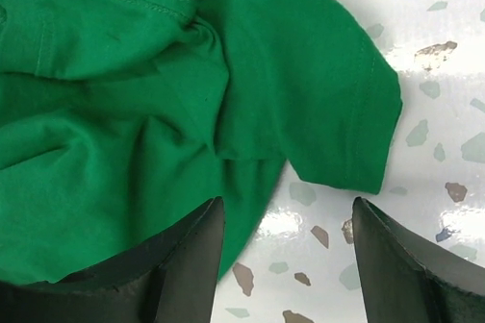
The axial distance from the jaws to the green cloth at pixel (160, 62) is 3.2 inches.
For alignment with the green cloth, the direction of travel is left.
